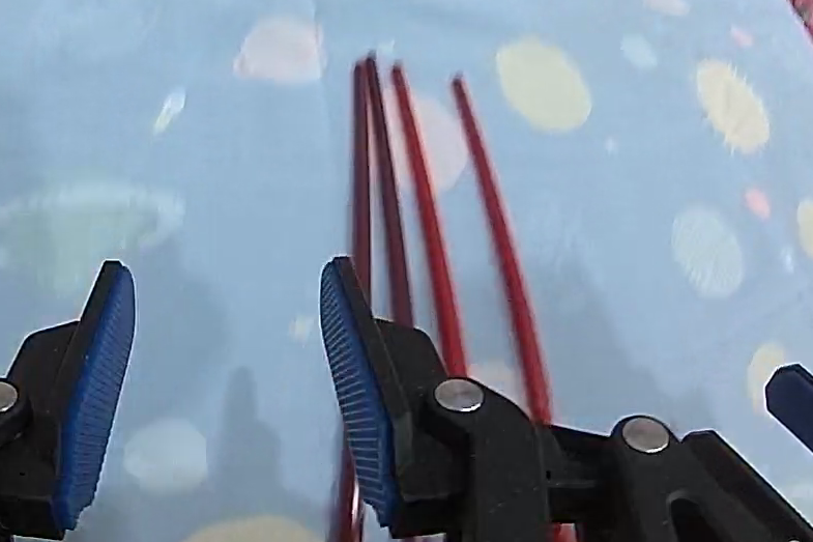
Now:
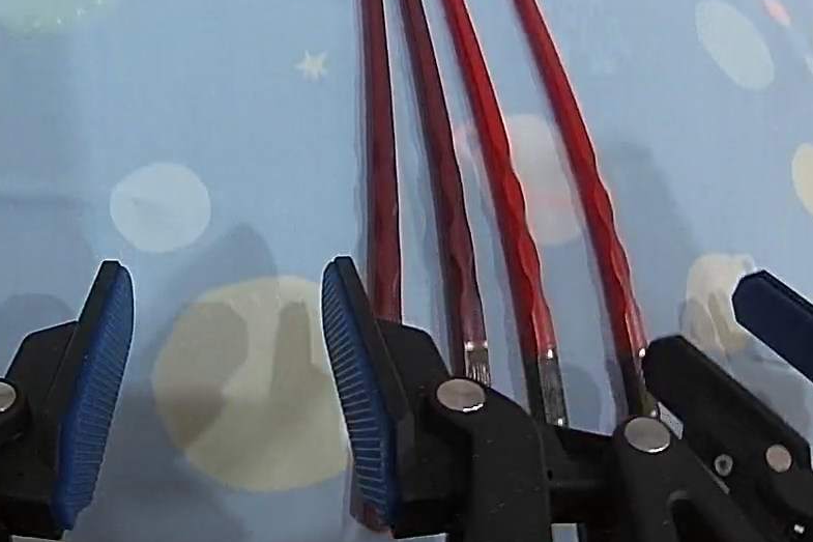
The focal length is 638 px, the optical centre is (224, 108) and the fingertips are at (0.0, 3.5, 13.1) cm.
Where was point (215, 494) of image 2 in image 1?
out of view
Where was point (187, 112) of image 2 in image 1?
[191, 372]
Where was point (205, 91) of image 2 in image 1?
[207, 352]
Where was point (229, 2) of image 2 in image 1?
[231, 261]
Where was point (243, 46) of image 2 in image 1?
[242, 306]
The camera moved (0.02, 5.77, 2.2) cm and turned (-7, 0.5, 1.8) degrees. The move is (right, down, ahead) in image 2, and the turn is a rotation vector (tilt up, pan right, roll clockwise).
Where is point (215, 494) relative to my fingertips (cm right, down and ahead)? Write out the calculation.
Match in image 1: out of view, so can't triangulate
Depth ~ 12.2 cm
Right of the camera ~ -0.2 cm
Down from the camera ~ 8.5 cm
From the fingertips = (right, down, depth) - fingertips = (-0.2, 8.5, 12.2) - (0.0, 3.5, 13.1) = (-0.2, 5.0, -0.9) cm
Is that point where the fingertips would close? no
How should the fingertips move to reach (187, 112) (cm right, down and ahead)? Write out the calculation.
Match in image 1: (191, 372)
Lens distortion: too large to triangulate
Depth ~ 17.1 cm
Right of the camera = (x - centre x) * depth / focal length = (187 - 224) * 17.1 / 638 = -1.0 cm
Down from the camera = (y - centre y) * depth / focal length = (112 - 108) * 17.1 / 638 = 0.1 cm
From the fingertips = (right, down, depth) - fingertips = (-1.0, 0.1, 17.1) - (0.0, 3.5, 13.1) = (-1.0, -3.4, 4.0) cm
Is that point where the fingertips would close? no
